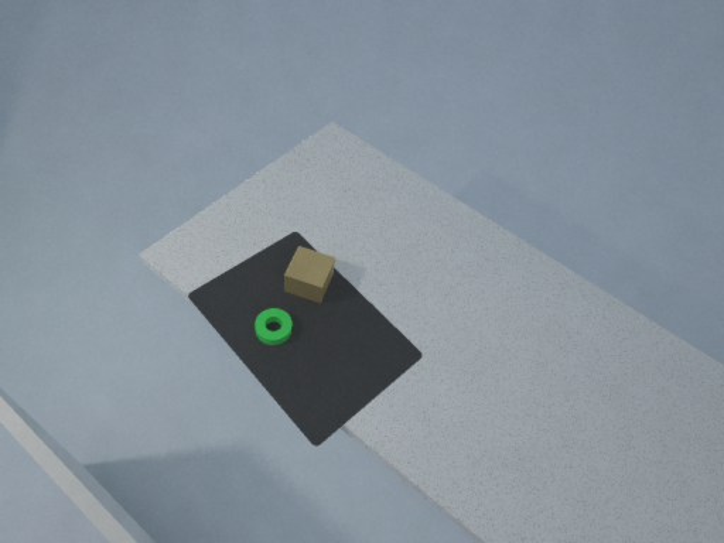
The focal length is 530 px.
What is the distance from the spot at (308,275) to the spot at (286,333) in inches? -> 4.7
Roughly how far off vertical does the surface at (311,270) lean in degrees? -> 90
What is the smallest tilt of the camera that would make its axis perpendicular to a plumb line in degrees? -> 53
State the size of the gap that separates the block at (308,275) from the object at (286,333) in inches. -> 2.1
